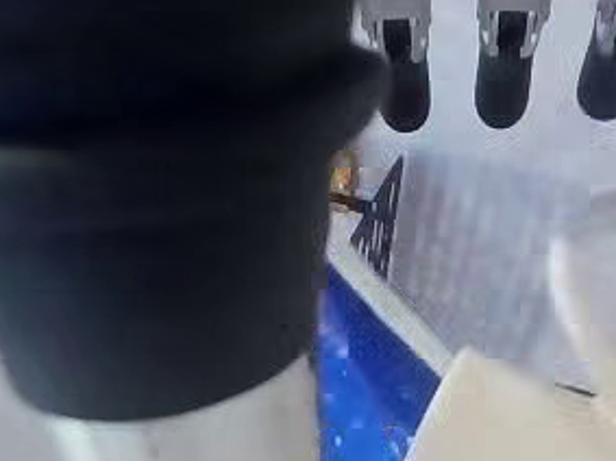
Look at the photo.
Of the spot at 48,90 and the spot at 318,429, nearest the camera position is the spot at 48,90.
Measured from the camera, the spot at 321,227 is 64 mm away.
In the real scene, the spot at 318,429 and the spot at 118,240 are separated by 32 mm, point to point.
